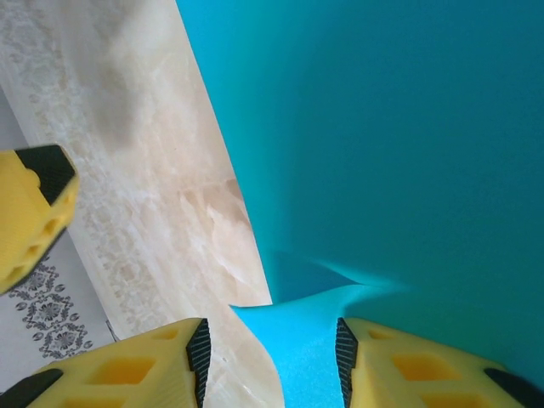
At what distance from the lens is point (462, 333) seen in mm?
68

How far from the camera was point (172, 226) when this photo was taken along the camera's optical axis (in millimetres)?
169

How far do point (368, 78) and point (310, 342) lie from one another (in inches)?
3.13

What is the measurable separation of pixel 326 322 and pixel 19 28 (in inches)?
12.09

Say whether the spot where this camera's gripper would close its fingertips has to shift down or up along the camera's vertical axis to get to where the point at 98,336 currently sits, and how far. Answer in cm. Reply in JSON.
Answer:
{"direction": "down", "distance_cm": 19.8}

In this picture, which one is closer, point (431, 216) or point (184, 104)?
point (431, 216)

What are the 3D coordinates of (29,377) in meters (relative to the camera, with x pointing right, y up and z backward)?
(-0.046, -0.032, -0.062)

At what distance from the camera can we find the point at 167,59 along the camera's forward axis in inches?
4.39

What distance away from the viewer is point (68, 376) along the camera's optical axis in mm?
63

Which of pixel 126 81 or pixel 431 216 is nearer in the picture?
pixel 431 216

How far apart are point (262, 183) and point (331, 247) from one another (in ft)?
0.092

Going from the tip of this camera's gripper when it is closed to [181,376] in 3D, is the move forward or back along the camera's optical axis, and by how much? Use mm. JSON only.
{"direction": "back", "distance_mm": 22}

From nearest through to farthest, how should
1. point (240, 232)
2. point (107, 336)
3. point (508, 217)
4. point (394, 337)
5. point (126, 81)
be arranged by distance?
point (508, 217)
point (394, 337)
point (240, 232)
point (126, 81)
point (107, 336)

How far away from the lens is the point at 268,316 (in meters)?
0.107

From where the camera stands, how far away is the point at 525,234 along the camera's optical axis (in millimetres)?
53

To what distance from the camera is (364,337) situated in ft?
0.251

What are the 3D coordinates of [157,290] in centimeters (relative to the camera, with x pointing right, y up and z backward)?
(-8.3, -6.0, -24.2)

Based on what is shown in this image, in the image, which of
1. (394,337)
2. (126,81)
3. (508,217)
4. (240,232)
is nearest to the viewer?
(508,217)

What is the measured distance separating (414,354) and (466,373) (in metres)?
0.010

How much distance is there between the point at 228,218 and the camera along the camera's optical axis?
12.3 cm

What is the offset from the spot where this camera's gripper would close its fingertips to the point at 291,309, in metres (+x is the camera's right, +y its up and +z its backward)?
(0.005, 0.004, -0.008)

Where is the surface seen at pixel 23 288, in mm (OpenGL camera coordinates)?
(-389, -127, -517)

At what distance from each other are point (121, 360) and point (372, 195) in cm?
6.5

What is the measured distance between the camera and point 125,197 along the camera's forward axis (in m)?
0.212

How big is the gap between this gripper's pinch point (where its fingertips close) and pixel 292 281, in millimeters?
19

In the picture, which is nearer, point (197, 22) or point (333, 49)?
point (333, 49)
